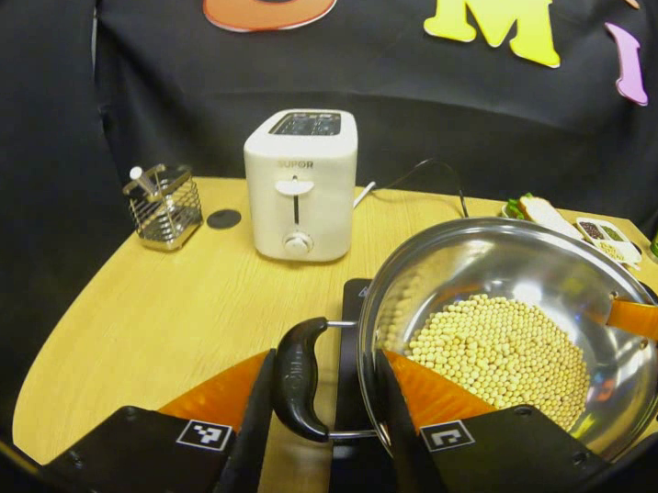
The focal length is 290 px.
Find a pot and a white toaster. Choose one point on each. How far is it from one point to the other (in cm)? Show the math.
Pot: pixel (503, 257), depth ≈ 22.1 cm
White toaster: pixel (302, 145), depth ≈ 26.3 cm
Gap across the image ≈ 20.9 cm
Depth gap = 26.3 - 22.1 = 4.2 cm
Total distance = √(gap across the image² + depth gap²) = √(20.9² + 4.2²) = 21.3 cm
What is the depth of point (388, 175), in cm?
60.7
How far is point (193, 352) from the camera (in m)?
0.222
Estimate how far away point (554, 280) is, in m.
0.211
